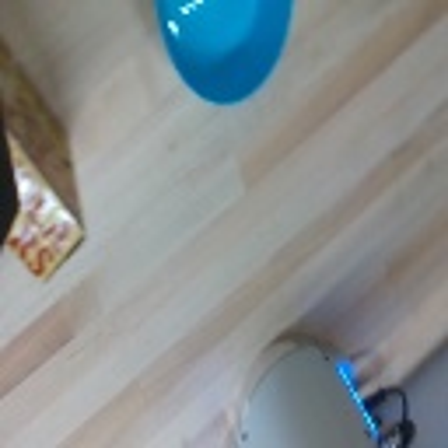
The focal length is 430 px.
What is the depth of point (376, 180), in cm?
49.3
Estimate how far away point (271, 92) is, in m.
0.41
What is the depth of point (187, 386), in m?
0.49
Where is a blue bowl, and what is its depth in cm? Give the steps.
Pixel: (229, 40)
Opposite edges: (169, 52), (281, 52)
Size in the image = 281 - 169 = 112 px
Physical size ≈ 9.6 cm
Distance = focal length · physical size / size in the image = 430 · 9.6 / 112 = 36.9 cm
